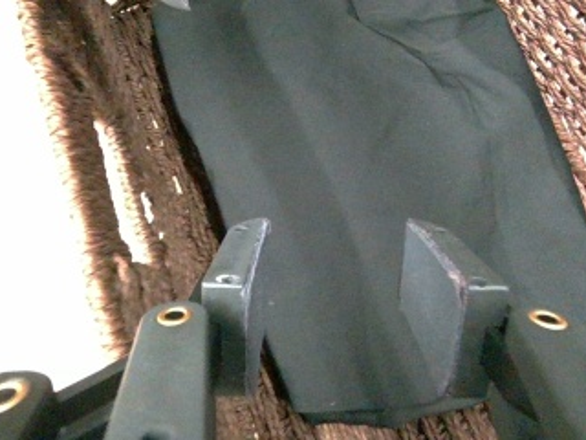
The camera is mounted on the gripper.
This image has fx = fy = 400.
What distance separates the cloth at x=385, y=156 from the camera?
(1) 203 mm
(2) 104 mm
(1) 203 mm
Is pixel x=167, y=345 less than 100 mm from the camera?
(1) Yes
(2) No
(1) Yes
Taking depth into account, what's the distance between pixel x=37, y=274 and pixel x=347, y=200?
(1) 198 mm
(2) 322 mm
(1) 198 mm
how far apart pixel x=510, y=156 and the cloth at x=385, y=156
(1) 67 mm
(2) 36 mm
(1) 67 mm
Pixel x=275, y=109 to pixel x=167, y=345, how far?
(1) 188 mm
(2) 101 mm
(1) 188 mm
